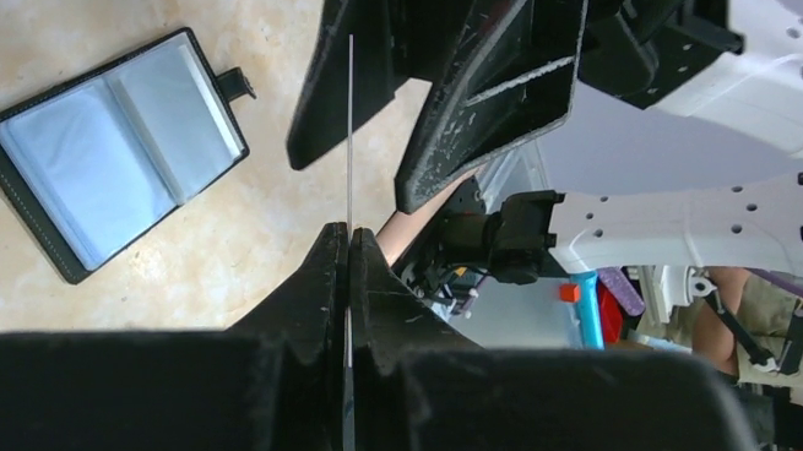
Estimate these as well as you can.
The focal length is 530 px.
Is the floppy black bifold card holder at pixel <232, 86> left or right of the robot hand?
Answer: Relative to the end effector, the floppy black bifold card holder at pixel <232, 86> falls on the left.
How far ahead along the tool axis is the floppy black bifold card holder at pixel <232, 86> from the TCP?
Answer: Counting only the direction the gripper points, the floppy black bifold card holder at pixel <232, 86> is ahead of the jaw tips by 22.4 cm.
